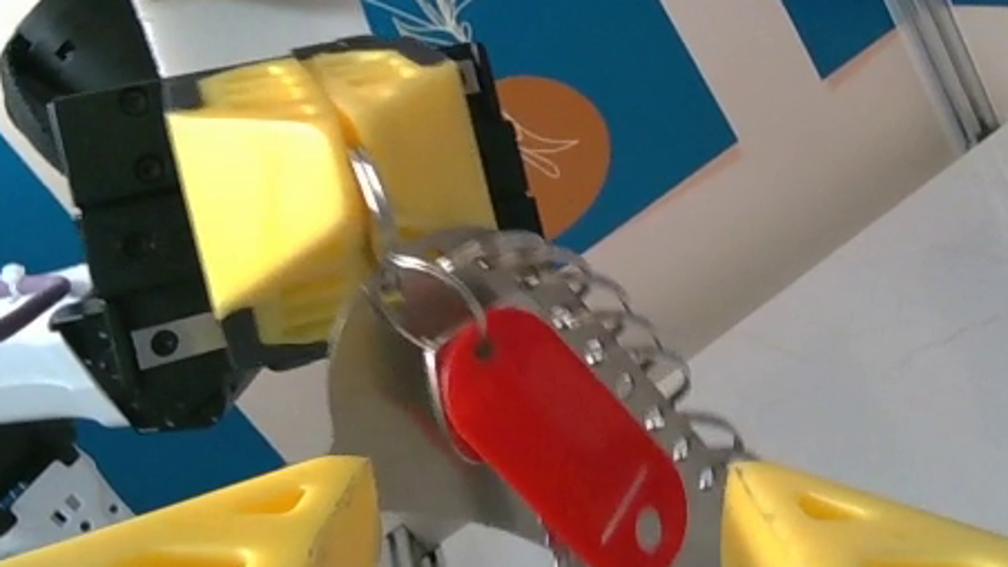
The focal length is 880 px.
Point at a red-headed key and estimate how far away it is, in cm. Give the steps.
Pixel: (525, 398)
Opposite edges: (460, 335), (675, 556)
Apparent size = √((675 − 460)² + (556 − 335)²) = 308 px
True size ≈ 4.2 cm
Distance from the camera = focal length × true size ÷ apparent size = 880 × 4.2 ÷ 308 = 12.0 cm
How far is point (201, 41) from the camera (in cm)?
20.4
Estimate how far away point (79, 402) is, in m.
0.346
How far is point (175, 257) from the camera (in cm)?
19.3
